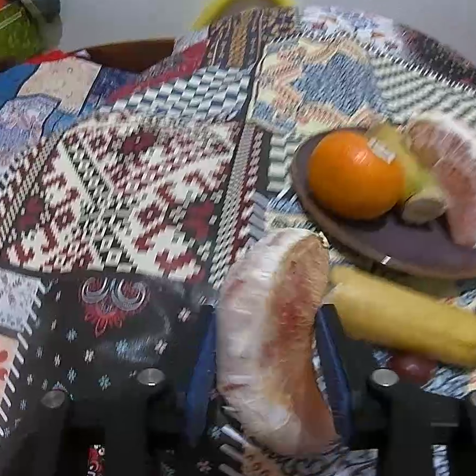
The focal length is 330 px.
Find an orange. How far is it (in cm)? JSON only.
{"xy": [356, 181], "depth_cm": 19.8}
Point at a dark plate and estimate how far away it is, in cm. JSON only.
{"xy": [425, 249], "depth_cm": 21.8}
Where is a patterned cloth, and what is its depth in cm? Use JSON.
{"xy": [120, 212], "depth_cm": 20.7}
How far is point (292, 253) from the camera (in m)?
0.11
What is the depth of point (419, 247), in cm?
22.0
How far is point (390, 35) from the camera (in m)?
0.50
